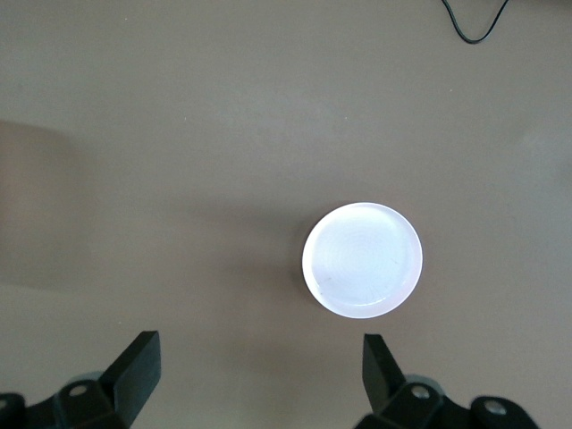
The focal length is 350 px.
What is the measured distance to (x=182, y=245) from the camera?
0.550 m

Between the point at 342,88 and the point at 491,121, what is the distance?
0.228 metres

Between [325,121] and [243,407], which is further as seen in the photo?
[243,407]

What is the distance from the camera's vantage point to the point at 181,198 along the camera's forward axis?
1.763ft

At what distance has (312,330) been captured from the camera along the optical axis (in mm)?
572

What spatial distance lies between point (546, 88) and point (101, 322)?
2.580 ft

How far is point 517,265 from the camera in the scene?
0.550m

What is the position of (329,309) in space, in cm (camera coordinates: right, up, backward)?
(6.5, -14.8, -54.5)

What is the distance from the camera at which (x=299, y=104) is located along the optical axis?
1.681ft

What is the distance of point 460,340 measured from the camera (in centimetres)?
57.2

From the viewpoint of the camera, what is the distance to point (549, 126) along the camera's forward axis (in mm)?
514

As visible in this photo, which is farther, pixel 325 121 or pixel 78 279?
pixel 78 279

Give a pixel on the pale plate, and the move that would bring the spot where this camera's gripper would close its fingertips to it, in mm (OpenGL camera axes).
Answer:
(361, 259), offset (126, -9, -381)

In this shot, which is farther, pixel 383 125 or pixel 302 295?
pixel 302 295

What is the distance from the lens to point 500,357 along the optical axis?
22.73 inches

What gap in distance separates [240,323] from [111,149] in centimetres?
34.3

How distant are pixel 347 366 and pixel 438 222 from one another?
284 mm

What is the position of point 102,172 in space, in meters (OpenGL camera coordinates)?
(-0.288, 0.068, -0.532)
